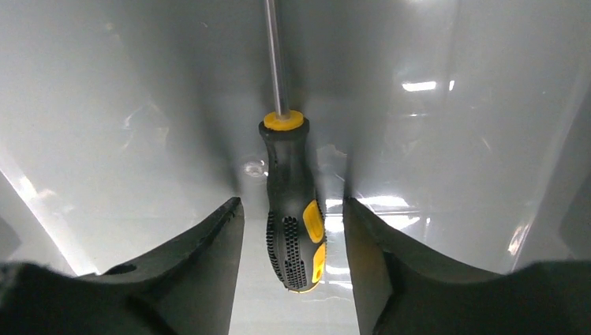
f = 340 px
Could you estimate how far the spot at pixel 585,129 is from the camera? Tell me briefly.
It's roughly 0.126 meters from the lens.
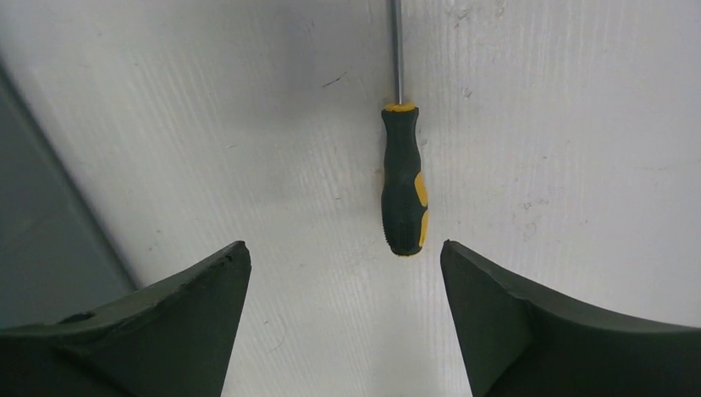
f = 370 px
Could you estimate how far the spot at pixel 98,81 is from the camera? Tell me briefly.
It's roughly 0.182 meters from the lens.
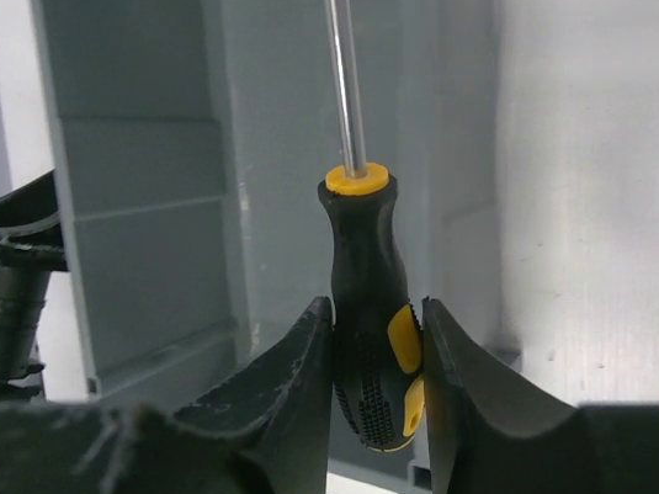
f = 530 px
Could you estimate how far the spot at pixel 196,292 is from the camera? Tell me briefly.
It's roughly 0.495 meters from the lens.
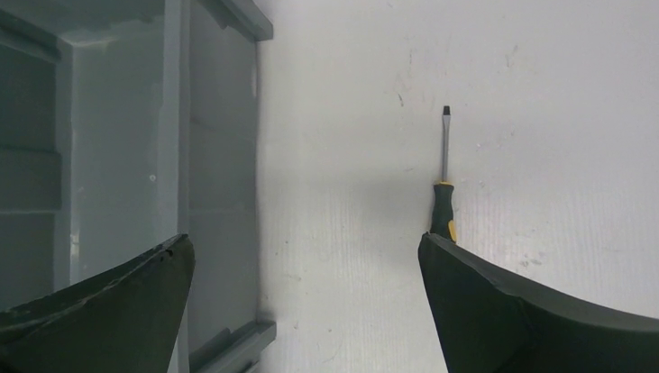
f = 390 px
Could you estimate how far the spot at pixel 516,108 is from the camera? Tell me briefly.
It's roughly 0.358 meters from the lens.
